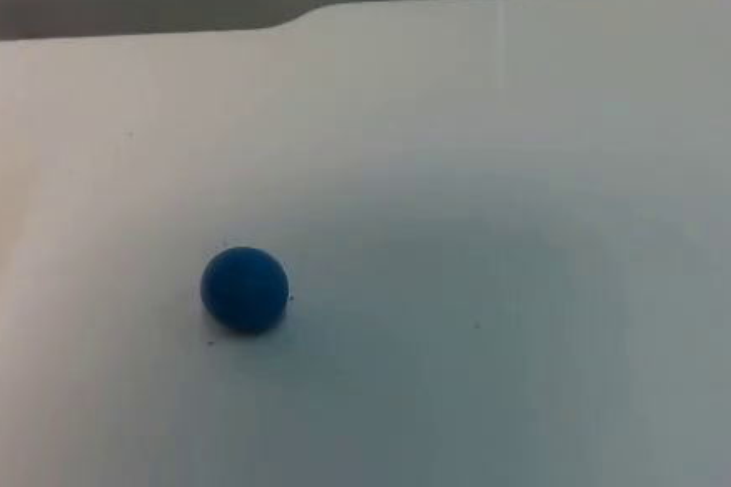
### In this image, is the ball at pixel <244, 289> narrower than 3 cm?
No.

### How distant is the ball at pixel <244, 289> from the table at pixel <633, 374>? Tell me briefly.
~19.1 cm

